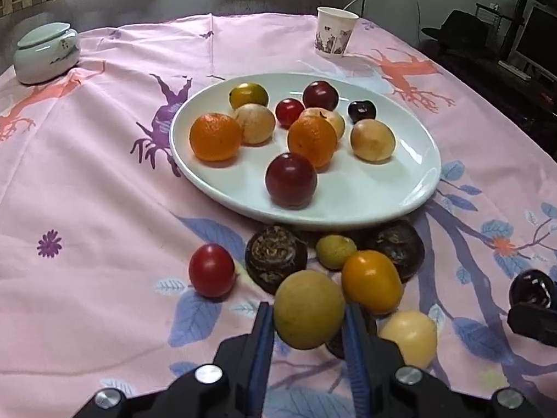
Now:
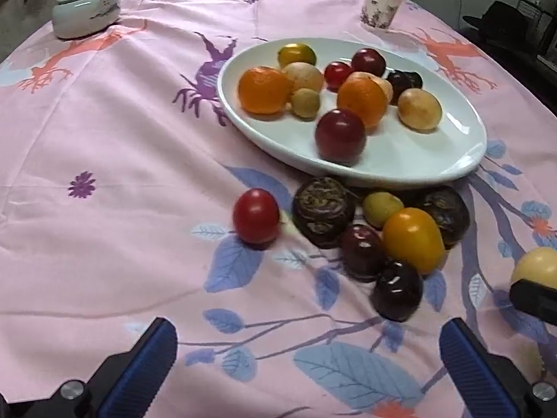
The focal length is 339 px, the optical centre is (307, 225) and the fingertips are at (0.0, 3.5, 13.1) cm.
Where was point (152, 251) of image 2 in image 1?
[118, 309]
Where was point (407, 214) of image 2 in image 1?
[363, 258]
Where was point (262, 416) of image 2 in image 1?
out of view
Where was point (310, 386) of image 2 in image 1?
out of view
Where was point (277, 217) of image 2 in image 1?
[231, 269]
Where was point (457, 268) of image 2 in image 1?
[414, 302]
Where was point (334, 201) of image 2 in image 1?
[284, 250]
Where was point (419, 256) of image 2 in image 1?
[377, 299]
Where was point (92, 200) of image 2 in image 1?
[59, 259]
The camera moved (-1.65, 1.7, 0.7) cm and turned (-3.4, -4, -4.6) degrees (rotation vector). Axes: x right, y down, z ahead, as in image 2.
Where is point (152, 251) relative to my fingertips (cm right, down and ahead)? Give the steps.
In image 1: (118, 309)
Lens distortion: too large to triangulate
Depth ≈ 19.3 cm
Right of the camera ≈ -9.5 cm
Down from the camera ≈ 1.6 cm
Offset = (right, down, depth) - fingertips = (-9.5, 1.6, 19.3) - (0.0, 3.5, 13.1) = (-9.5, -1.9, 6.2) cm
Between the fingers? no
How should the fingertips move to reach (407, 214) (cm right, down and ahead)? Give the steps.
In image 1: (363, 258)
Lens distortion: small
Corrected for the turn = (363, 258) rotated by (3.4, 4, 4.6) degrees = (385, 243)
Shift in y = 243 - 214 = 29 px
Pixels from centre = 243 - 225 = 18 px
Depth = (focal length × move down - pixels from centre × move ahead) / shift = (339 × 1.7 - 18 × 0.7) / 29 = (576.3 - 12.6) / 29 = 563.7 / 29 = 19.4 cm
Right of the camera ≈ 5.9 cm
Down from the camera ≈ -0.6 cm
Offset = (right, down, depth) - fingertips = (5.9, -0.6, 19.4) - (0.0, 3.5, 13.1) = (5.9, -4.1, 6.3) cm
Between the fingers? no
